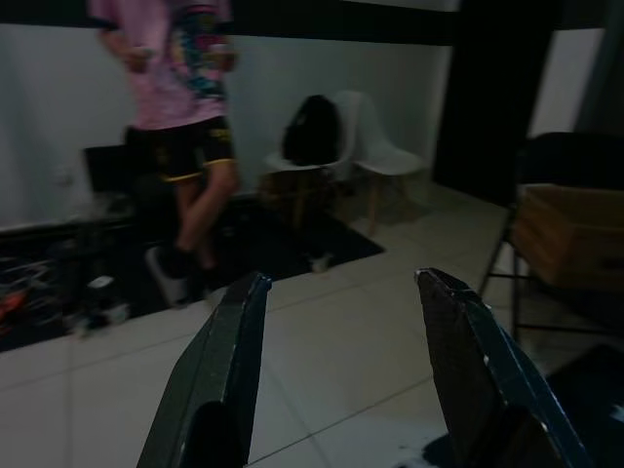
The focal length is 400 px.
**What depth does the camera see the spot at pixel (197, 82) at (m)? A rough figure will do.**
1.34 meters

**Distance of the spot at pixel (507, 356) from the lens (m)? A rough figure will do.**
0.07 meters

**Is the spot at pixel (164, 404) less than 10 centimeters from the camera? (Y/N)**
Y

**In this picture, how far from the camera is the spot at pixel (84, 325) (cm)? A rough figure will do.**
133 centimeters

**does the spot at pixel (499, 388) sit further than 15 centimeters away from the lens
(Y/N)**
N

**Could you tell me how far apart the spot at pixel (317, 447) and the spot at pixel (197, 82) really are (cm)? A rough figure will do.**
118 centimeters

